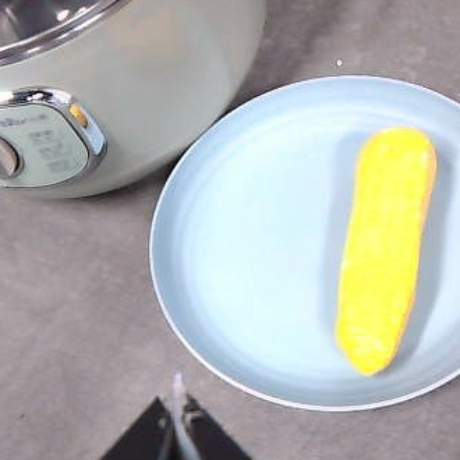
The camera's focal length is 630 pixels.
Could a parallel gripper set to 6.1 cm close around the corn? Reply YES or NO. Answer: YES
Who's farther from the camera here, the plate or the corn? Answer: the plate
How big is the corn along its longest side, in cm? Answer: 13.0 cm
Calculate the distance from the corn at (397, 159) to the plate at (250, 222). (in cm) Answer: 9.0 cm
